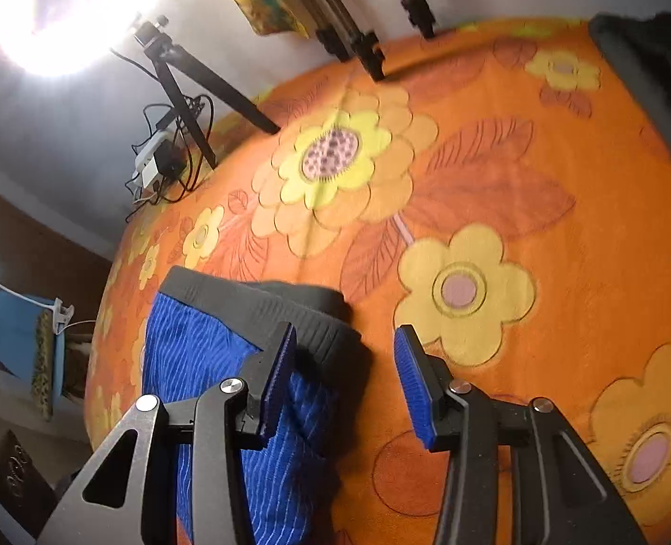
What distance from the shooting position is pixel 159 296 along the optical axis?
22.2 centimetres

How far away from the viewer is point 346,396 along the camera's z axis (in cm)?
14.0

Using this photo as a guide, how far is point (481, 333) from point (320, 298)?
0.082 meters

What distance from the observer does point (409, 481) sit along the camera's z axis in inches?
4.19

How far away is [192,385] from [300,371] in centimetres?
9.6

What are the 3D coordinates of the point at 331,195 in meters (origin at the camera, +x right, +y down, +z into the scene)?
(-0.003, -0.054, 0.198)

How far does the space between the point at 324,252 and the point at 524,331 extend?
4.89 inches

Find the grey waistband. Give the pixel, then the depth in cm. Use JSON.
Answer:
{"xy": [264, 299], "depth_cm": 16.0}

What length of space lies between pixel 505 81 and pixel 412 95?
0.079 m

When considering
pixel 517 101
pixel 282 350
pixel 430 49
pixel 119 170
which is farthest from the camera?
pixel 119 170

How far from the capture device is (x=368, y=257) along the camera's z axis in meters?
0.164

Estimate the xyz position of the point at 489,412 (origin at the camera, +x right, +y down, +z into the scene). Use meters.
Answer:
(0.040, 0.038, 0.062)

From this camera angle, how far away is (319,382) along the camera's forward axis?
12.4 centimetres

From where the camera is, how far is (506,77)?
15.5cm

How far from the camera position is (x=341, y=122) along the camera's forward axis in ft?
0.743

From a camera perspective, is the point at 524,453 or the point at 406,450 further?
the point at 406,450

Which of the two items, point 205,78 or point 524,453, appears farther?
point 205,78

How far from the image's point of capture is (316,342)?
12.9cm
